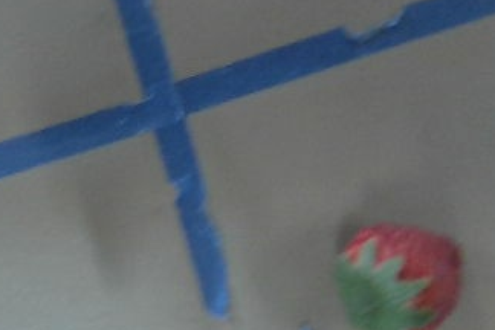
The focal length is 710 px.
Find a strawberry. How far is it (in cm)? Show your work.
Location: (399, 272)
Edge pixels: (338, 284), (460, 284)
Apparent size = 460 - 338 = 122 px
Actual size ≈ 3.0 cm
Depth = focal length × actual size / apparent size = 710 × 3.0 / 122 = 17.5 cm
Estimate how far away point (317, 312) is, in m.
0.21
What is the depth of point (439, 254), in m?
0.18
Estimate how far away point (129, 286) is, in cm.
20.9
